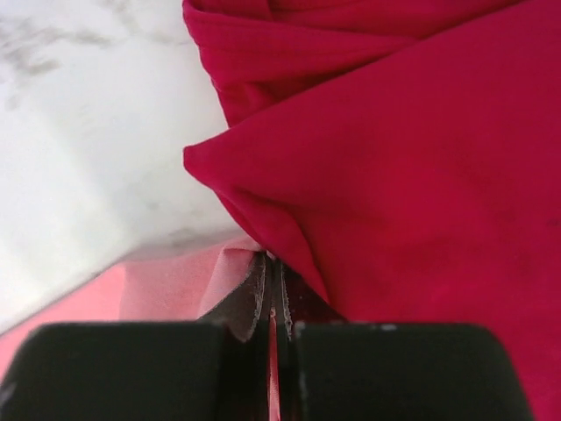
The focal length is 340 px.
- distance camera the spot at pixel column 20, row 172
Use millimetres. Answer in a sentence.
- The spot at pixel column 20, row 172 lies at roughly 167 millimetres from the camera.
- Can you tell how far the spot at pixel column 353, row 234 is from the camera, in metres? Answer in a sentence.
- Along the camera's viewing axis, the spot at pixel column 353, row 234 is 0.139 metres out.
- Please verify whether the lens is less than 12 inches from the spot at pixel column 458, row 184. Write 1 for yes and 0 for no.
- 1
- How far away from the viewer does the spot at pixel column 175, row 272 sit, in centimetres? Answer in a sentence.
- The spot at pixel column 175, row 272 has a depth from the camera of 16.0 centimetres.
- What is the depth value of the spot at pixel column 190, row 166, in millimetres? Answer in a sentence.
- The distance from the camera to the spot at pixel column 190, row 166 is 135 millimetres.
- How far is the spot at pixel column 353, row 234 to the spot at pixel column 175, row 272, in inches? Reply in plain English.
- Straight-line distance, the spot at pixel column 353, row 234 to the spot at pixel column 175, row 272: 3.3 inches.
